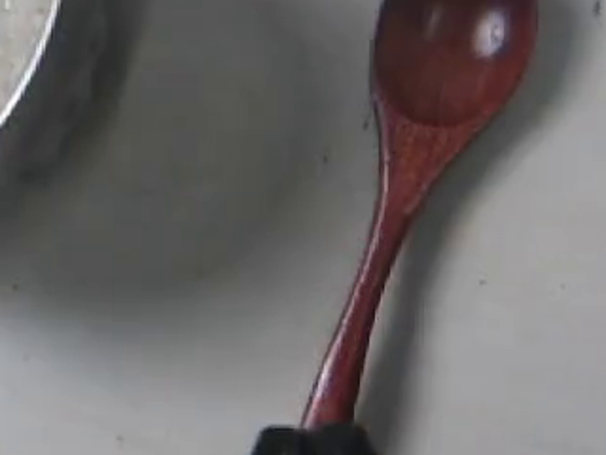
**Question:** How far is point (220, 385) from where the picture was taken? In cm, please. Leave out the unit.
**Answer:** 24.4

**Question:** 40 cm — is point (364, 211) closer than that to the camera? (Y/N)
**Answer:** Y.

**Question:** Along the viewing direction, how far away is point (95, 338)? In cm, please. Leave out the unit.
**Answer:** 25.4

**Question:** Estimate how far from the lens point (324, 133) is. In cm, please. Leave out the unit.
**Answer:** 25.3

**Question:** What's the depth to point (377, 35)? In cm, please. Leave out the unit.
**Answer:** 24.0

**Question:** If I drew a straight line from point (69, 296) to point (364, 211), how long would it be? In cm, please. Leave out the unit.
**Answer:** 8.5

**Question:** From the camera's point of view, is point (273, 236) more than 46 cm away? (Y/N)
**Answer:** N.

